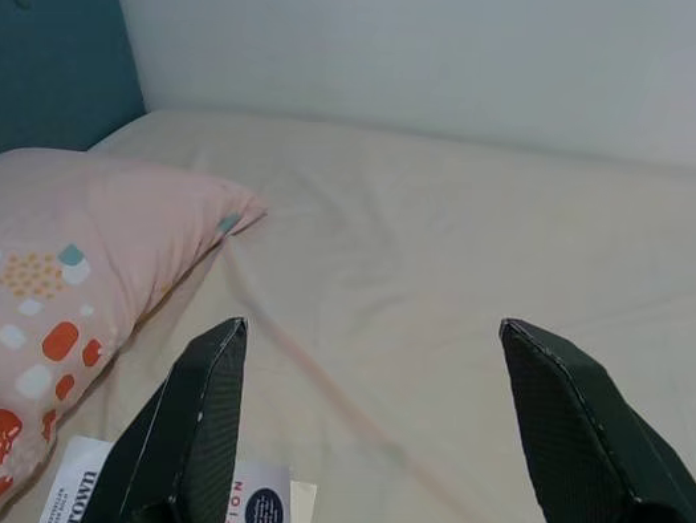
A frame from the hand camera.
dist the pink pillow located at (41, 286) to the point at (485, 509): 43.6 centimeters.
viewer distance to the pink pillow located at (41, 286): 49.6 centimeters.
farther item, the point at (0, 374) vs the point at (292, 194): The point at (292, 194).
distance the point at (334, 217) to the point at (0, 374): 45.3 centimeters.
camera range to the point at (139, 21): 99.1 centimeters.
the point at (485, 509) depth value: 42.9 centimeters.
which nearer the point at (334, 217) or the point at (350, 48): The point at (334, 217).
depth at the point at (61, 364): 46.9 centimeters.
